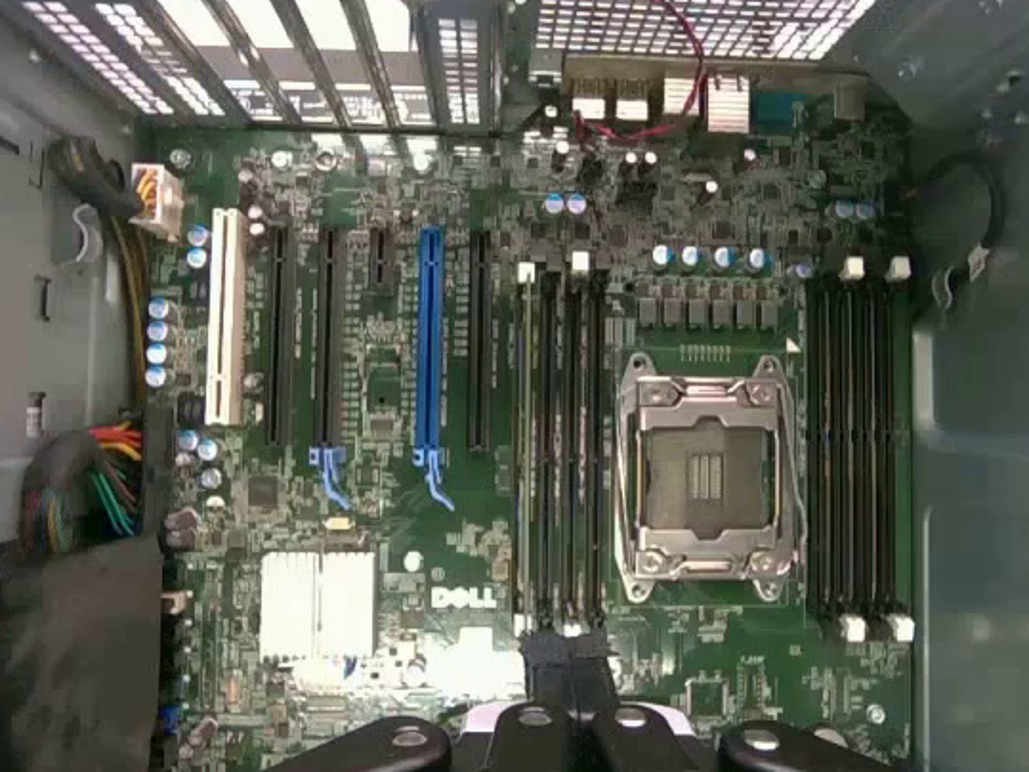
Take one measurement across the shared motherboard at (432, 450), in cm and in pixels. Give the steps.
Actual size ~ 30.6 cm
Edges: (175, 464), (907, 426)
Apparent size = sqrt((907 - 175)**2 + (464 - 426)**2) = 733 px
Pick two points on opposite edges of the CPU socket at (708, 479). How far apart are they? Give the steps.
Actual size ~ 8.3 cm
Edges: (708, 379), (708, 578)
Apparent size = 578 - 379 = 199 px
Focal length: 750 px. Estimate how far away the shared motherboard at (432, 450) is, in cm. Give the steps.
Distance from the camera = focal length * actual size / apparent size = 750 * 30.6 / 733 = 31.3 cm
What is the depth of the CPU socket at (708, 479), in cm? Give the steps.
Distance from the camera = focal length * actual size / apparent size = 750 * 8.3 / 199 = 31.3 cm
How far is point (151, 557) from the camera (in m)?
0.275
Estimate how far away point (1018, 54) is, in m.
0.231
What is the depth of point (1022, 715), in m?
0.257
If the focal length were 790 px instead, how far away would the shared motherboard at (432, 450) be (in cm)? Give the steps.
Distance from the camera = focal length * actual size / apparent size = 790 * 30.6 / 733 = 33.0 cm
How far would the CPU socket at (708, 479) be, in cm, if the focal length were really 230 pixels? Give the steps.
Distance from the camera = focal length * actual size / apparent size = 230 * 8.3 / 199 = 9.6 cm
